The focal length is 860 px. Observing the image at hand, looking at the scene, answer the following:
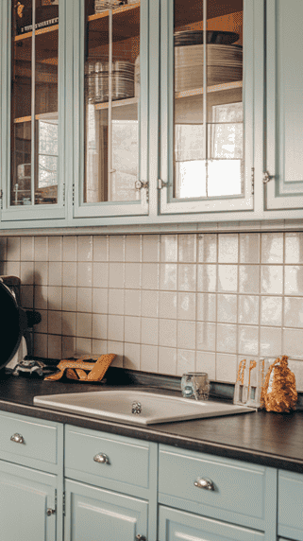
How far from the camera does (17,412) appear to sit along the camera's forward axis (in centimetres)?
278

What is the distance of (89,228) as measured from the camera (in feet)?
10.1

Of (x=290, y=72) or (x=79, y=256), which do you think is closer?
(x=290, y=72)

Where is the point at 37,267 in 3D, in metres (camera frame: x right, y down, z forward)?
(-0.50, -0.01, 3.72)

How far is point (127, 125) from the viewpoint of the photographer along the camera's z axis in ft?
9.31

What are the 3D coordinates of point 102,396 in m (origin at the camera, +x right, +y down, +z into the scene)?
(-0.17, 0.44, 2.97)

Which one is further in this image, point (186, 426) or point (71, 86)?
point (71, 86)

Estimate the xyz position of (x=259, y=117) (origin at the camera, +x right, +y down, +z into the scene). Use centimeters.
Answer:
(30, -43, 246)

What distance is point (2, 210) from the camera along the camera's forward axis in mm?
3335

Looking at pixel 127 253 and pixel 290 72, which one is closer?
pixel 290 72

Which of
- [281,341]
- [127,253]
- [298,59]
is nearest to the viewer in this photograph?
[298,59]

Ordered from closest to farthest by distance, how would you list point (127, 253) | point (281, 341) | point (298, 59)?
point (298, 59) < point (281, 341) < point (127, 253)

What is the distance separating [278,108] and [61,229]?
3.62ft

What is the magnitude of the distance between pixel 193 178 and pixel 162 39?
46cm

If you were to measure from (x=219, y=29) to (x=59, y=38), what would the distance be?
2.52 ft

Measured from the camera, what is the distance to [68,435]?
8.60 ft

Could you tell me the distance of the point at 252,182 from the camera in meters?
2.47

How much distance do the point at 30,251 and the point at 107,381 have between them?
784 mm

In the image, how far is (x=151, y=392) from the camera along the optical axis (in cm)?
305

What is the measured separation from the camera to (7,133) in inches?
131

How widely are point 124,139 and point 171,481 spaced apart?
1140 mm

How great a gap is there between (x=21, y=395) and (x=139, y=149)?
92 centimetres

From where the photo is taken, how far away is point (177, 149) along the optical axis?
2685 millimetres
